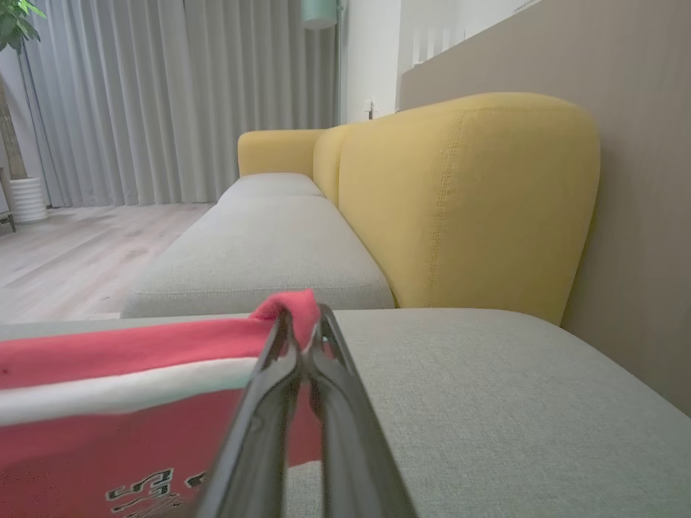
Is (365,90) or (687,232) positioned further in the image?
(365,90)

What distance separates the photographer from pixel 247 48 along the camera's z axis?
3421 millimetres

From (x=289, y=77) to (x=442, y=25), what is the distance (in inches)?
85.40

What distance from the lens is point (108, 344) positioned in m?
0.095

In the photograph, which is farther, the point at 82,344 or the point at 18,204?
the point at 18,204

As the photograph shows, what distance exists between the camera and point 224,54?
339.3 cm

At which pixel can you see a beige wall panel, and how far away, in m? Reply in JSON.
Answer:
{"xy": [669, 179], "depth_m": 0.577}

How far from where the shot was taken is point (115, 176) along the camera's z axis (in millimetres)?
3498

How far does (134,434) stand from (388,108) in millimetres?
2097

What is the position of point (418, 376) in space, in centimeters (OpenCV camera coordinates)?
(7.3, 11.8, 35.8)

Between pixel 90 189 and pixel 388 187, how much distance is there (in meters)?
3.861

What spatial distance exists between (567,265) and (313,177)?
2241mm

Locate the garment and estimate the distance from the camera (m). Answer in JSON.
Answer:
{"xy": [21, 424], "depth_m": 0.085}

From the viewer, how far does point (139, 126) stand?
3.409 metres

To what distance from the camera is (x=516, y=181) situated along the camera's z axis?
0.628 m

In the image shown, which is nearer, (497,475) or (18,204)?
(497,475)

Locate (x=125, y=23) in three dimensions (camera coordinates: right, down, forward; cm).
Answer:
(-201.8, -218.4, 314.8)

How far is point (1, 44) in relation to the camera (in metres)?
2.380

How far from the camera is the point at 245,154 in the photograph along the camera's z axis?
2.876 metres
